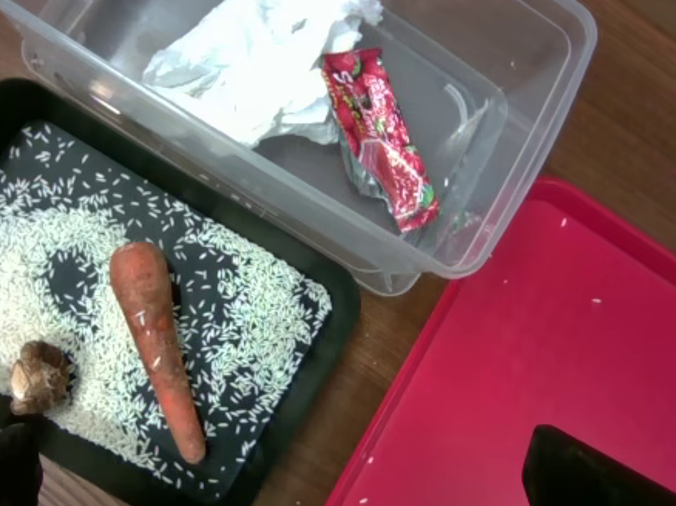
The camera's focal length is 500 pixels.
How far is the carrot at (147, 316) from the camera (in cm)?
31.6
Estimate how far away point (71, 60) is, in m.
0.275
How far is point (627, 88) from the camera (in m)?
0.406
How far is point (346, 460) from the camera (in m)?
0.346
